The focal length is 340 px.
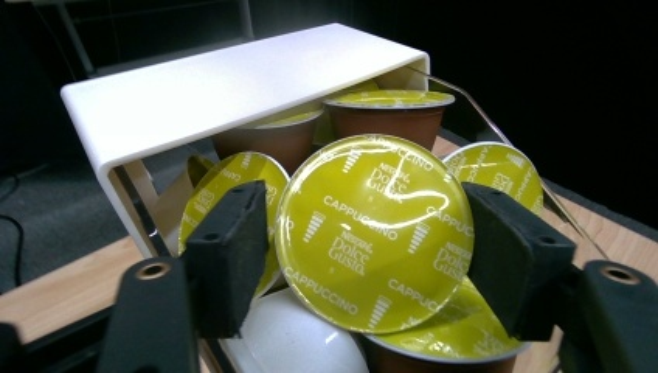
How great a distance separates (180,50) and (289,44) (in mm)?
1762

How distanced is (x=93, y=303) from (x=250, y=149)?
316mm

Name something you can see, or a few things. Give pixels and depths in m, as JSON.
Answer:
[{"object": "others", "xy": [388, 117], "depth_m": 0.122}]

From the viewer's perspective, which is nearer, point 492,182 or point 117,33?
point 492,182

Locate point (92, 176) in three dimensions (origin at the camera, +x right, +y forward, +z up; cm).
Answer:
(-102.2, 144.2, 4.5)

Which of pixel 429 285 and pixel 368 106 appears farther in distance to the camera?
pixel 368 106

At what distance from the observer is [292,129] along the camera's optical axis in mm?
123

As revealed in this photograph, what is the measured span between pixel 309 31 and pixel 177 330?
6.26 inches

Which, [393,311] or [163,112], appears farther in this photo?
[163,112]

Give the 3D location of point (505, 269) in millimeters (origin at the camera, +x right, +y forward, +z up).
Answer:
(39, 74, -18)

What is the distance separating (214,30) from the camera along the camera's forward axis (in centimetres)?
167.6

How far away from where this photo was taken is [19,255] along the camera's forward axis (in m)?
1.13

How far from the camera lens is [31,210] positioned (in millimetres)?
1283

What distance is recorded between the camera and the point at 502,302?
74 millimetres

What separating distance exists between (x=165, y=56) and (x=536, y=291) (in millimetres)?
1818

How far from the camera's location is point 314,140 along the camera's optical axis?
0.14 metres

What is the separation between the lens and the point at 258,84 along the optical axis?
0.12 meters

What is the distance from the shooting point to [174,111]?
0.11m
